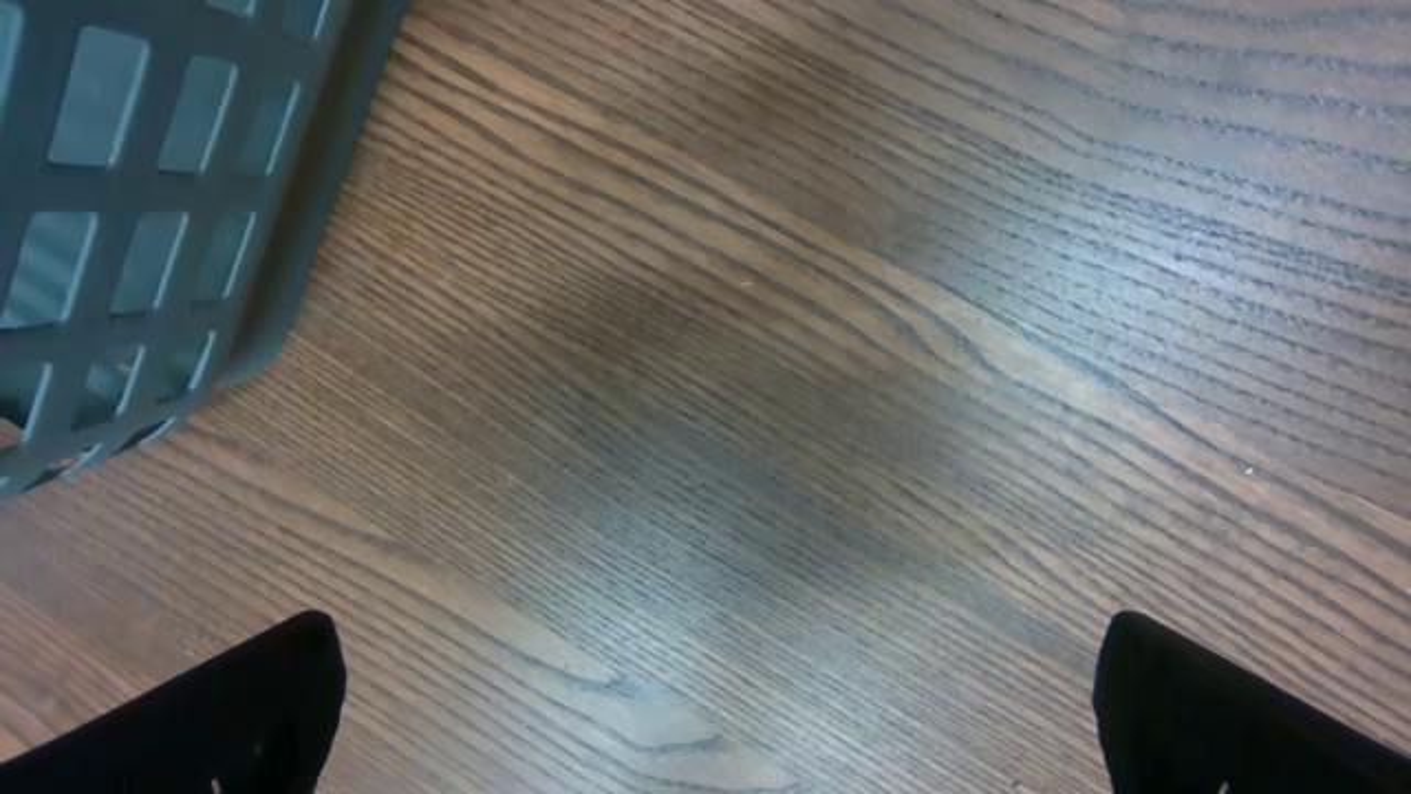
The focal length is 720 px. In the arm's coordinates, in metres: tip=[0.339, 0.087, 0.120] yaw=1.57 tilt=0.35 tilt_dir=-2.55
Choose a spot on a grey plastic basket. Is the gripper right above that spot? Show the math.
Grey plastic basket: at (184, 102)
Spot straight below the gripper: (790, 441)
Gap right in the image ≈ -0.133 m
Gap up in the image ≈ 0.087 m
Image right, in the arm's axes = (cos(yaw), sin(yaw)) = (cos(1.57), sin(1.57)) = (0.001, 1.000)
Image up, in the arm's axes = (-sin(yaw), cos(yaw)) = (-1.000, 0.001)
Move = gap right × image right + gap up × image up = -0.133 × (0.001, 1.000) + 0.087 × (-1.000, 0.001) = (-0.087, -0.133) m
New position = tip + move = (0.339, 0.087) + (-0.087, -0.133) = (0.252, -0.046) m
Length of the move = √((-0.087)² + (-0.133)²) = 0.159 m
Lined up (within 0.02 m)? 0.159 ≥ 0.02, so no
